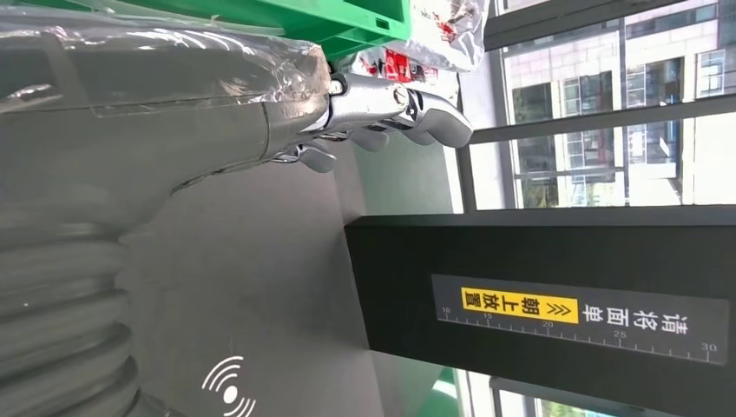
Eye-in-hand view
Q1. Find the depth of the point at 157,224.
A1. Around 22.4 centimetres.

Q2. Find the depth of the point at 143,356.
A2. Around 21.4 centimetres.

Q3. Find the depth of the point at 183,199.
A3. Around 23.8 centimetres.

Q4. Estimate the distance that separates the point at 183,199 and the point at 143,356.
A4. Estimated: 9.5 centimetres.

